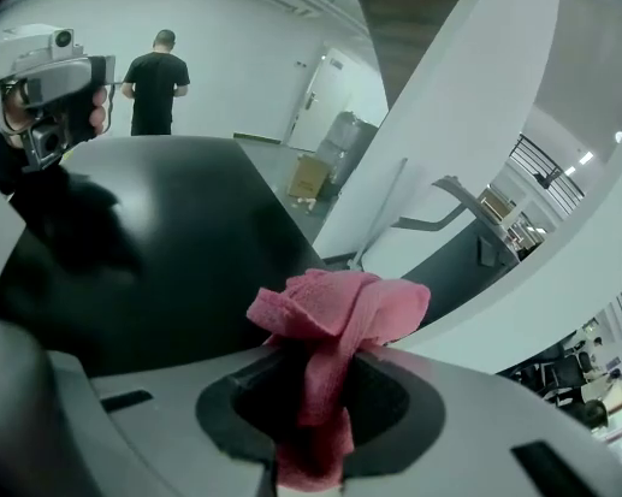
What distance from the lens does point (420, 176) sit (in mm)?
1129

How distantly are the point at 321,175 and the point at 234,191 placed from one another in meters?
1.923

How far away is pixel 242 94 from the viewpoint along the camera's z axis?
2.279 m

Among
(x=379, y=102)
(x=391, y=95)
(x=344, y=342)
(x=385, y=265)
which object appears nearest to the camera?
(x=344, y=342)

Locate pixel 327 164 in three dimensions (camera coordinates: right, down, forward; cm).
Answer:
(18.0, -93.2, 190.1)

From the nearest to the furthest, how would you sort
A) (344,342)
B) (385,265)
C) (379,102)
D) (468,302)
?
(344,342) < (468,302) < (385,265) < (379,102)

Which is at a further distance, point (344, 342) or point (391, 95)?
point (391, 95)

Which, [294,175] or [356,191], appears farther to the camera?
[294,175]

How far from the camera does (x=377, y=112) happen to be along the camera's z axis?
3.461 m

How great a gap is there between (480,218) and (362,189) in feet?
2.138

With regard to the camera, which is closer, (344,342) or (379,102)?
(344,342)

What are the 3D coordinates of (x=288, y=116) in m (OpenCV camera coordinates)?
(-0.436, -2.411, 2.895)

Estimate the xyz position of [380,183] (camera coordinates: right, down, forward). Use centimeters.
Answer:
(41.7, -39.4, 101.6)

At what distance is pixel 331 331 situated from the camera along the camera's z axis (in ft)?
0.296

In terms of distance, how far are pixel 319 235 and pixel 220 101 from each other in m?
2.768

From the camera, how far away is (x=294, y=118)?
9.760 ft

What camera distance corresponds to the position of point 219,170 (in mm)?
253

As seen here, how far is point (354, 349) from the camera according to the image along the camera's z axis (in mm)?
87

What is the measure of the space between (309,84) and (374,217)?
2.996 m

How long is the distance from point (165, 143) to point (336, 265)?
1.407 meters

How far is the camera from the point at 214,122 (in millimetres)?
2407

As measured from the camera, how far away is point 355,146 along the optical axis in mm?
1926

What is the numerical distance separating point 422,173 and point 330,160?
1350mm
